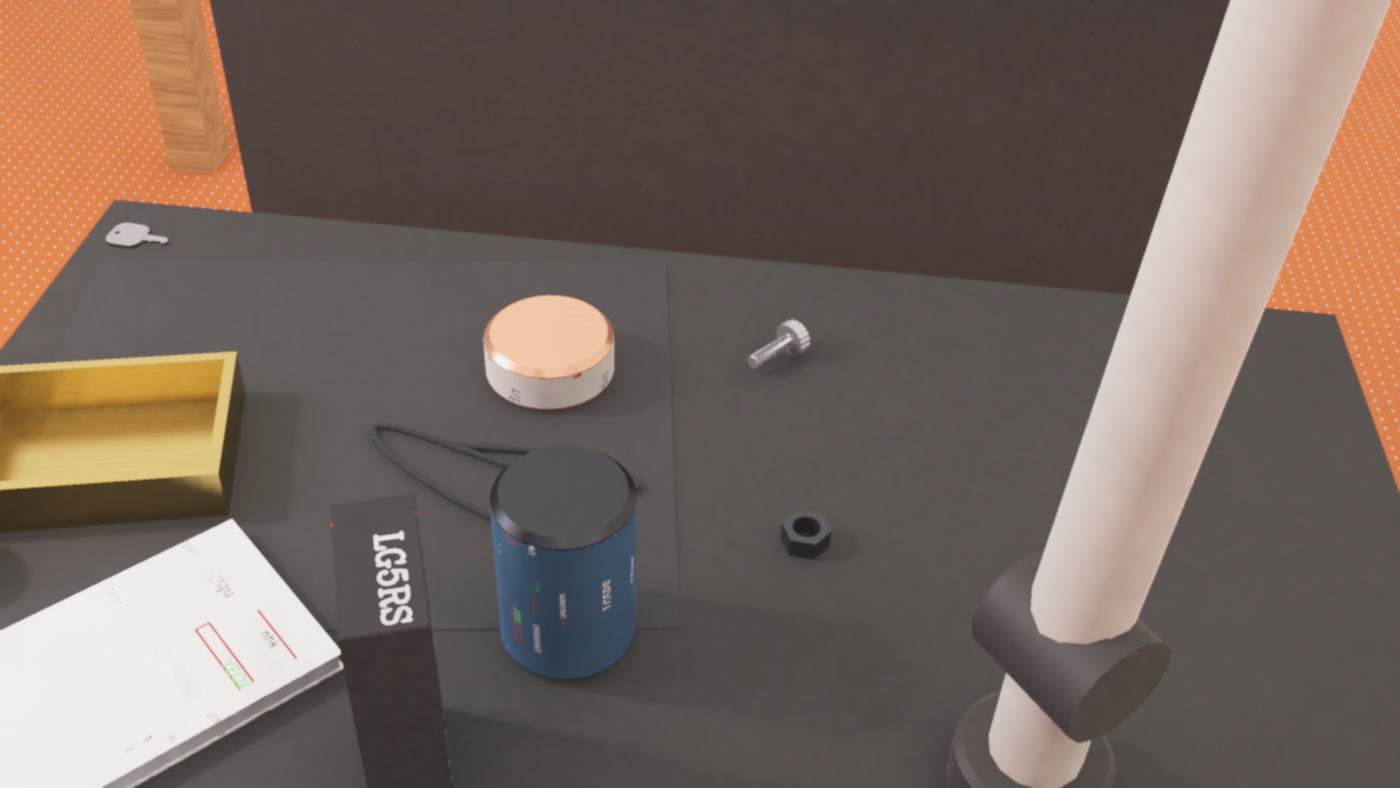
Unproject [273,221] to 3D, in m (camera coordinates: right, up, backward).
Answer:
(-0.322, 0.130, -1.094)

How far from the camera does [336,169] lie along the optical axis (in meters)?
1.372

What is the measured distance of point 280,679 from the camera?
0.756 m

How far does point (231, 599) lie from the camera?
79.6 cm

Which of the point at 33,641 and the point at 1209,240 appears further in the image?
the point at 33,641

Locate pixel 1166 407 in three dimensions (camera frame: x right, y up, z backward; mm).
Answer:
(176, -5, -546)

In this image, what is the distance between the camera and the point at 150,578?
0.805 meters

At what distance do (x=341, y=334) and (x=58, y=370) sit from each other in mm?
180

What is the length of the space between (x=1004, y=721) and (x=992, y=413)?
12.08 inches

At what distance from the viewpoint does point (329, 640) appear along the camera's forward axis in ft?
2.548

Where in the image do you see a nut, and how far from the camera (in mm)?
(805, 525), 864 mm

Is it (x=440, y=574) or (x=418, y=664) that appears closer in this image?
(x=418, y=664)

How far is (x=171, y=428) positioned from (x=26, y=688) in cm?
21.1

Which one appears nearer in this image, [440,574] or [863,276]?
[440,574]

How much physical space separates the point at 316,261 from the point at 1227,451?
0.646 metres

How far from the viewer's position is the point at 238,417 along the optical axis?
91.3cm

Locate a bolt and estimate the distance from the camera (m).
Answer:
(785, 342), 0.981 m

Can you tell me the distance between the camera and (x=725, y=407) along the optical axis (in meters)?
0.952

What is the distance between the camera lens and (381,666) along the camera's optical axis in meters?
0.610
